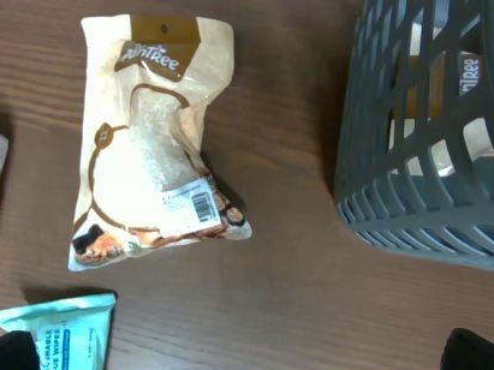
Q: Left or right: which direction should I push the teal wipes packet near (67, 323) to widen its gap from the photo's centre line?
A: left
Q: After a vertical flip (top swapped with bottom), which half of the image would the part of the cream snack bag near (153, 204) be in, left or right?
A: left
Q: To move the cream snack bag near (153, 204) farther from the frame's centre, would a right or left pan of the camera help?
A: right
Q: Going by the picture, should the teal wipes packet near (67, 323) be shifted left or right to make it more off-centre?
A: left
